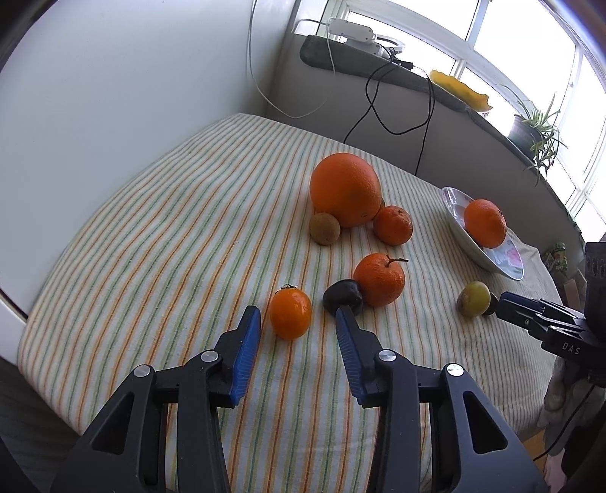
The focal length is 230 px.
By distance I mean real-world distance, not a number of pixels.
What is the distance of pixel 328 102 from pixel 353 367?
559 mm

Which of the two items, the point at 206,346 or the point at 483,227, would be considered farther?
the point at 483,227

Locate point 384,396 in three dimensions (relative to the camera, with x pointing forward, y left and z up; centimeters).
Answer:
(6.3, -2.8, -4.8)

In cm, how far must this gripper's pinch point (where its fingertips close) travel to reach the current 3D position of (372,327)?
5.4

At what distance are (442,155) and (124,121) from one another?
0.654m

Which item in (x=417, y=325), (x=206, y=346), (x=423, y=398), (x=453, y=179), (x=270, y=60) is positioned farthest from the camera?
(x=453, y=179)

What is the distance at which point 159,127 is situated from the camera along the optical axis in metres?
0.192

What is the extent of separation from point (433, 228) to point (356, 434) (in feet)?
0.837

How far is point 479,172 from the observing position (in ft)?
1.587

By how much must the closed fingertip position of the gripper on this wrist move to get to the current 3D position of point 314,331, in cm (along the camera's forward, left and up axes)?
(0.4, -1.0, -1.3)

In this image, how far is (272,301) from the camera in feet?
0.417

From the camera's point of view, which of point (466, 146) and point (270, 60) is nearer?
point (270, 60)

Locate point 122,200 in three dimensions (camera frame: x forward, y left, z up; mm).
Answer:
(159, 155, 45)

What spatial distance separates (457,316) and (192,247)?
8.96 inches

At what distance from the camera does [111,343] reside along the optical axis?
9.3 cm

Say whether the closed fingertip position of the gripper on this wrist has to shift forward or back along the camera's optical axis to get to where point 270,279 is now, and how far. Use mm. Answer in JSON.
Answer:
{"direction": "forward", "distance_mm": 22}

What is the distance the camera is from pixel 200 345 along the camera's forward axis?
111 millimetres

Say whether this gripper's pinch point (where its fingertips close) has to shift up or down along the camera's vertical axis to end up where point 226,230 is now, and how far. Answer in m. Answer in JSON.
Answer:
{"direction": "up", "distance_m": 0.051}

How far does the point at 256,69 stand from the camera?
345 millimetres

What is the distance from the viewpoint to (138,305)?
0.373 ft

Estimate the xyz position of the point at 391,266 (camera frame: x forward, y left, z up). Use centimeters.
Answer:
(15.0, -6.3, -0.9)

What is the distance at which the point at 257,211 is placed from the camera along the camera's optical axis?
191mm

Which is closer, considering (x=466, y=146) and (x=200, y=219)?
(x=200, y=219)

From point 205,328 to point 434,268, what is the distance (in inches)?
8.28

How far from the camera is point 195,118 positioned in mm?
250

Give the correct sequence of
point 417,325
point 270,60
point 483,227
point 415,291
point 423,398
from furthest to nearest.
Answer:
point 270,60 > point 483,227 > point 415,291 > point 417,325 > point 423,398

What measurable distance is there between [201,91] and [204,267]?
0.243 metres
